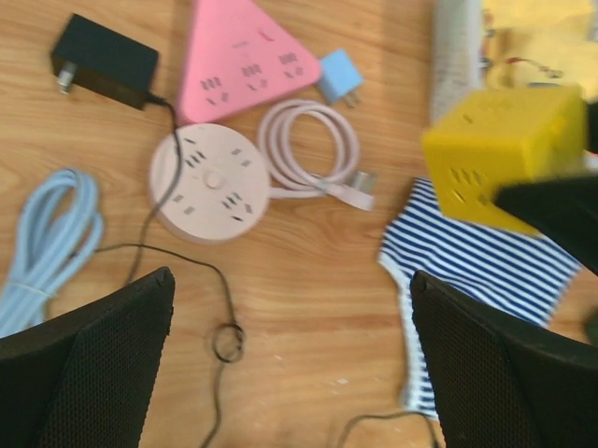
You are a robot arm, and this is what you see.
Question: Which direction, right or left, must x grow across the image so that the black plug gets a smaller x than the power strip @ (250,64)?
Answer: Right

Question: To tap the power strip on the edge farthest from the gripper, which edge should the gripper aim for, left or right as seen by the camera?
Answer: Left

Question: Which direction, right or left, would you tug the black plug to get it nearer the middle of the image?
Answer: Right

